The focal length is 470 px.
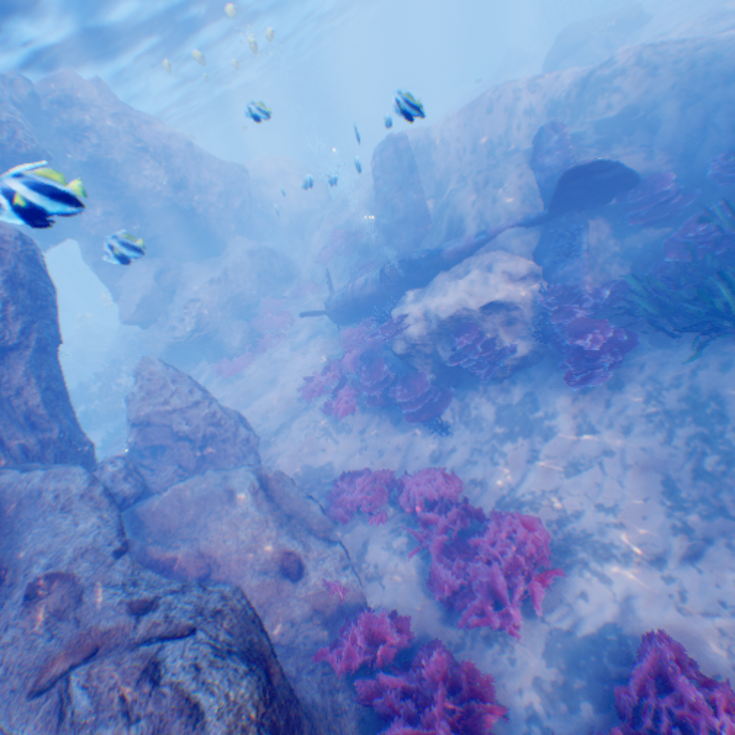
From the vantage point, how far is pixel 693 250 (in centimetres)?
904

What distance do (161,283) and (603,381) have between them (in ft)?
63.9

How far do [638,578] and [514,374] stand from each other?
5.37 metres

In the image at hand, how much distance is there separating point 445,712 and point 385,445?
7.08 meters

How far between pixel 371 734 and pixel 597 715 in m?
2.56

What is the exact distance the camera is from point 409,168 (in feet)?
55.3

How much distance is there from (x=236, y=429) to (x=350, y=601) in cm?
623

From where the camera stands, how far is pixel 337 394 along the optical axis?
14048 mm

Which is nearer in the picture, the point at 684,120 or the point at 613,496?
the point at 613,496

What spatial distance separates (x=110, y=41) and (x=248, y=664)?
2220 centimetres

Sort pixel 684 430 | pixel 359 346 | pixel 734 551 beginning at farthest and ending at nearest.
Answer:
pixel 359 346
pixel 684 430
pixel 734 551

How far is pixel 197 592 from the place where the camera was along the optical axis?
5.49 m

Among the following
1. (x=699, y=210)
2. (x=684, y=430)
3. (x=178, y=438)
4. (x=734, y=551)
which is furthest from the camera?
(x=178, y=438)

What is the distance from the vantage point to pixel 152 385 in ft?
40.6

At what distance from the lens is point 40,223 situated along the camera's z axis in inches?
133

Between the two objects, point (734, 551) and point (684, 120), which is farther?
point (684, 120)

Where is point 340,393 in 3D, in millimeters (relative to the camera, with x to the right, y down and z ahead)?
(-821, 710, 13906)

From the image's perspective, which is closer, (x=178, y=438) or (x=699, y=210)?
(x=699, y=210)

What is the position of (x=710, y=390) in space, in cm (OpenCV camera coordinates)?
(578, 35, 807)

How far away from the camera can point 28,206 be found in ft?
10.9

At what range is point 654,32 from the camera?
2299cm

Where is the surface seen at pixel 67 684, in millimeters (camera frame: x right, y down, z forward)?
(-2836, 2973, 4554)

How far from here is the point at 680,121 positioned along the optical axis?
10.8 meters
